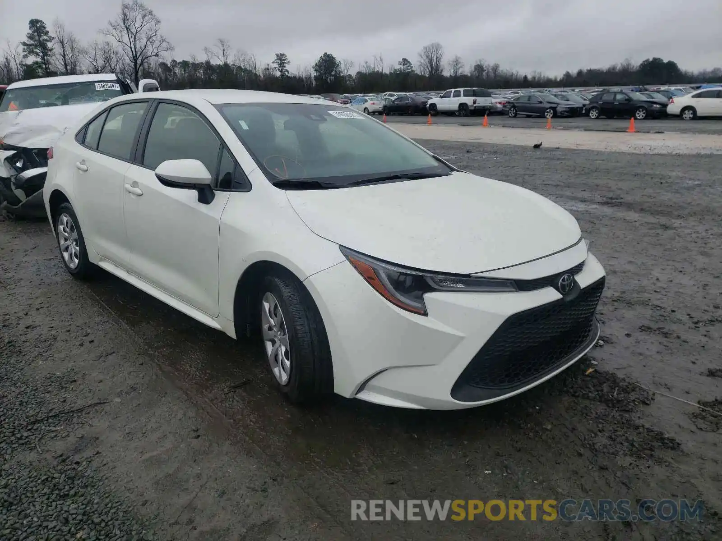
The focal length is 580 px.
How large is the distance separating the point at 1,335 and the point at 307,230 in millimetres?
2749

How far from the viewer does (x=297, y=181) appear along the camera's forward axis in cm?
321

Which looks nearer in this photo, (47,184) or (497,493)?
(497,493)

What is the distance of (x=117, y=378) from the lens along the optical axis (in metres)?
3.47

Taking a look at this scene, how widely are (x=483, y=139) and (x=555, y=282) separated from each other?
17323mm

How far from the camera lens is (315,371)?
111 inches

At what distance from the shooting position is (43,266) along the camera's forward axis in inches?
227

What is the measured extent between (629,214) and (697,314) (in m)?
3.59

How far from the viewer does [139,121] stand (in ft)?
13.9

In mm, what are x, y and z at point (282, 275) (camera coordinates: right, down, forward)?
(-401, 26, 2932)

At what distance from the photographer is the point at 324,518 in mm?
2332

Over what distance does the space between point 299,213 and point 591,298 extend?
1576 mm

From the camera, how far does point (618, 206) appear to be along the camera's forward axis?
314 inches

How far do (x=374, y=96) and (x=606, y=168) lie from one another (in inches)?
1479

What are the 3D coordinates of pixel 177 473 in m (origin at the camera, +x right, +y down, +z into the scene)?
(-0.83, 0.92, 2.62)

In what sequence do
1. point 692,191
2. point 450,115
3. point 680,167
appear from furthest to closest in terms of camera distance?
point 450,115
point 680,167
point 692,191

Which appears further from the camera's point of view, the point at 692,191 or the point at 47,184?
the point at 692,191

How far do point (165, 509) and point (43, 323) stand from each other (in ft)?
8.40

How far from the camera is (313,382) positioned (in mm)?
2848

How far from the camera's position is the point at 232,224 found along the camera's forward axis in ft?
10.3

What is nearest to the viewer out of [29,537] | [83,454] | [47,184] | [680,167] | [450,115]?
[29,537]

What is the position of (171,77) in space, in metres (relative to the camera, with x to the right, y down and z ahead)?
(-20.45, -20.89, 62.16)
